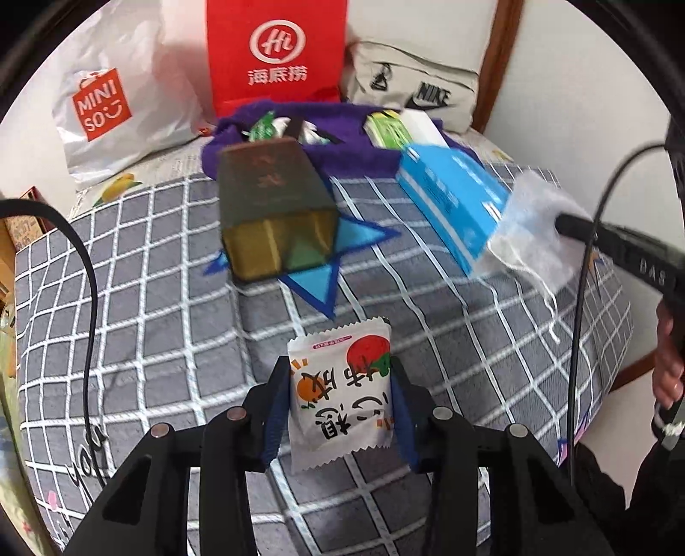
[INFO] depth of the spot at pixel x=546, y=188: 15cm
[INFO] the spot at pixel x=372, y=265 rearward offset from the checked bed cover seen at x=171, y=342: 6cm
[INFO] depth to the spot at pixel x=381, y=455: 13cm
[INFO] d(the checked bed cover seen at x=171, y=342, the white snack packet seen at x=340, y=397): 13cm
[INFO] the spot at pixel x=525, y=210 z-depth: 16cm
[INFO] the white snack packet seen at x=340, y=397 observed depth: 10cm
